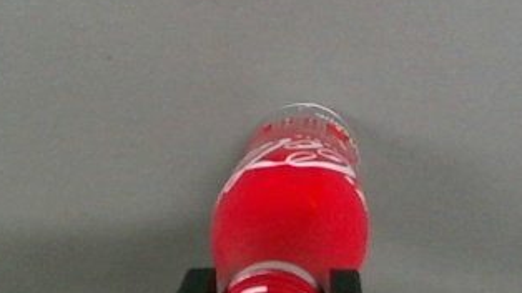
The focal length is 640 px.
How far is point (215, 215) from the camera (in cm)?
19.7
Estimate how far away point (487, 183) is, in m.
0.313
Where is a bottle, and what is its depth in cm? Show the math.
Position in the image: (290, 222)
Edges: (213, 259), (360, 264)
Span in pixels = √((360 - 213)² + (264 - 259)²) = 147 px
Physical span ≈ 4.2 cm
Depth = focal length × physical span / span in pixels = 640 × 4.2 / 147 = 18.3 cm
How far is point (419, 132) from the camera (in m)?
0.311
